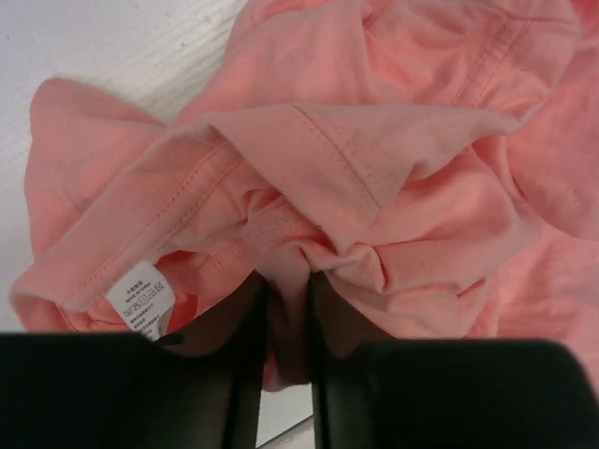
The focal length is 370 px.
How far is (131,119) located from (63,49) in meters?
0.046

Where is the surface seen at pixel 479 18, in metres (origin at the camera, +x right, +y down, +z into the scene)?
(0.071, -0.085, 0.146)

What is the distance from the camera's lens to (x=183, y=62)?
0.173 meters

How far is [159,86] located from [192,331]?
139mm

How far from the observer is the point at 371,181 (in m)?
0.120

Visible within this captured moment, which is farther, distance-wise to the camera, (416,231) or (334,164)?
(416,231)

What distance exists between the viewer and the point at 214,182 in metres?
0.128

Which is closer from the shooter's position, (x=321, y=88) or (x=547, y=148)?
(x=321, y=88)

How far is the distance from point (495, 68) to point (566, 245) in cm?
12.0

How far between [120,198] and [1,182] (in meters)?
0.094

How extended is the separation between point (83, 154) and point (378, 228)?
125 mm

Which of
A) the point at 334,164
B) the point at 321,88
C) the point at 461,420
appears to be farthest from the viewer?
the point at 321,88

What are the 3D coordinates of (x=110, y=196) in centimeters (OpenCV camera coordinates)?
(-7.0, -1.1, 13.0)

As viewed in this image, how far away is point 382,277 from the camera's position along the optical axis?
0.462 feet

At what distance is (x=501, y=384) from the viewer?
0.118 ft

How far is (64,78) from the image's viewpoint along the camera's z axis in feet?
0.545

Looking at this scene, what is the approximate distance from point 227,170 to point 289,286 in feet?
0.150

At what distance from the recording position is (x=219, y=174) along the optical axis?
0.417ft

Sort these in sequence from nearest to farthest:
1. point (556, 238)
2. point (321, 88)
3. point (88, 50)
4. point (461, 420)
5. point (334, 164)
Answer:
point (461, 420)
point (334, 164)
point (321, 88)
point (88, 50)
point (556, 238)

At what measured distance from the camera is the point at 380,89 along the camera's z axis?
0.149 m

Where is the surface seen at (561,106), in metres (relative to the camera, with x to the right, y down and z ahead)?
(0.116, -0.055, 0.164)

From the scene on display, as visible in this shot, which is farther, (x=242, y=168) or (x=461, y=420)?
(x=242, y=168)

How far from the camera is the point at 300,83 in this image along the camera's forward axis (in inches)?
5.40
